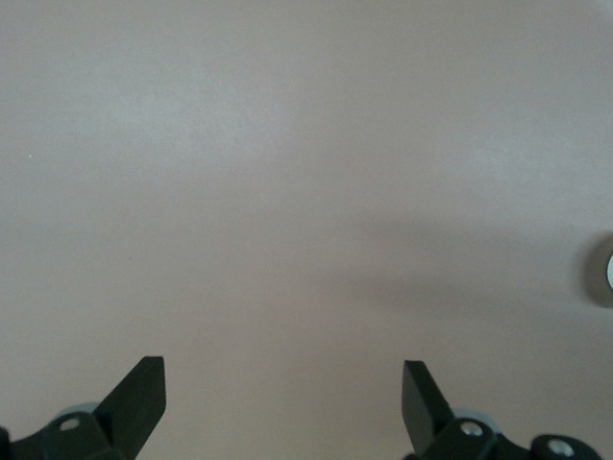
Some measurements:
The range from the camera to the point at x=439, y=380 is 636 millimeters.
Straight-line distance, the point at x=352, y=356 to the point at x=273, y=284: 169 millimeters.
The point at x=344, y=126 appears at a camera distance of 585 millimeters.
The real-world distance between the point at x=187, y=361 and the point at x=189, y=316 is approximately 74 millimeters.
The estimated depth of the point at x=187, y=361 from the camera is 637 millimeters.
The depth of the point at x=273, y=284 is 618 millimeters.
